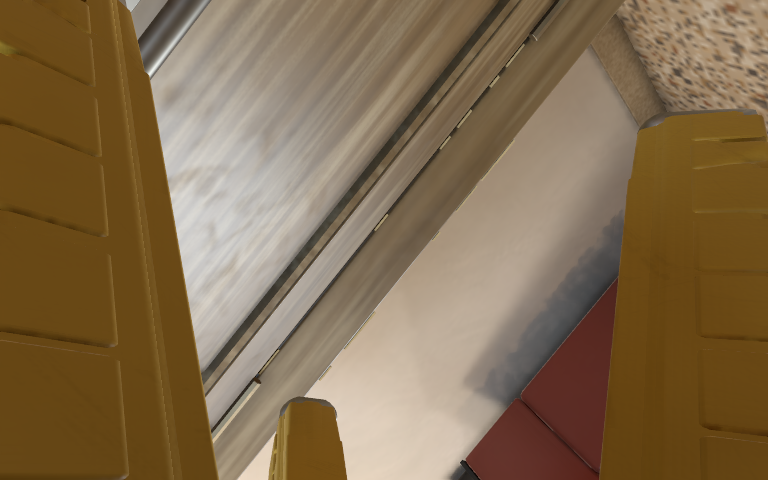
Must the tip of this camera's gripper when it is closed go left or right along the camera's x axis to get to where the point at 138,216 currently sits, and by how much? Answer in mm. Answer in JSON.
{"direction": "left", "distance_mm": 23}

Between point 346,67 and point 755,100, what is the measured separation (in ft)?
3.227

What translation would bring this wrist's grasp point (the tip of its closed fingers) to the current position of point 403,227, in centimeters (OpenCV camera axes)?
(2.1, -0.5, 36.7)

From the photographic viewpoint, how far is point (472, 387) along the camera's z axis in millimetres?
1427

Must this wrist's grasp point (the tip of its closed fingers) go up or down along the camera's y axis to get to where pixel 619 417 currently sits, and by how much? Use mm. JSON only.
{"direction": "down", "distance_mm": 26}

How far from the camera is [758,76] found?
978 millimetres

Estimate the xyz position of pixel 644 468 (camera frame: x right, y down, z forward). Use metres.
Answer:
(0.028, 0.025, 0.067)

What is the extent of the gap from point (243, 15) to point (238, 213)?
0.391 feet

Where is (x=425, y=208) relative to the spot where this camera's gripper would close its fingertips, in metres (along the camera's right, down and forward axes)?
(0.039, -0.021, 0.370)

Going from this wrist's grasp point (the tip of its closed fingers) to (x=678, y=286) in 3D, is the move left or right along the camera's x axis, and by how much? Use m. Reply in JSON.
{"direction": "right", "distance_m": 0.046}

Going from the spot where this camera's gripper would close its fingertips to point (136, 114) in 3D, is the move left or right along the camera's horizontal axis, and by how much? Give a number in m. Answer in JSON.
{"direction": "left", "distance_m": 0.029}

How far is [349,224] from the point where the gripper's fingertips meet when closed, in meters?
0.302

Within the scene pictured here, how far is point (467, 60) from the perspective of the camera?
1.363ft

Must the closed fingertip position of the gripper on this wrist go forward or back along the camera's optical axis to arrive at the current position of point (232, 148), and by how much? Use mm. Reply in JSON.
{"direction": "forward", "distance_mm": 158}

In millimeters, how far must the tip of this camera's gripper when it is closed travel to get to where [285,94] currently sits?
181

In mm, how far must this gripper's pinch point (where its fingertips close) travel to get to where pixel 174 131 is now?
152

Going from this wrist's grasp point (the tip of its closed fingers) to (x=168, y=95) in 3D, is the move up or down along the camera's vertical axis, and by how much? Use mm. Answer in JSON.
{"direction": "up", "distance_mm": 52}

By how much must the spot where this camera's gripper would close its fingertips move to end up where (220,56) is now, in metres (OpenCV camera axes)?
(-0.062, -0.070, 0.113)

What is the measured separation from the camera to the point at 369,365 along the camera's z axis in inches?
48.04

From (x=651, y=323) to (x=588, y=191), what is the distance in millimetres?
1303
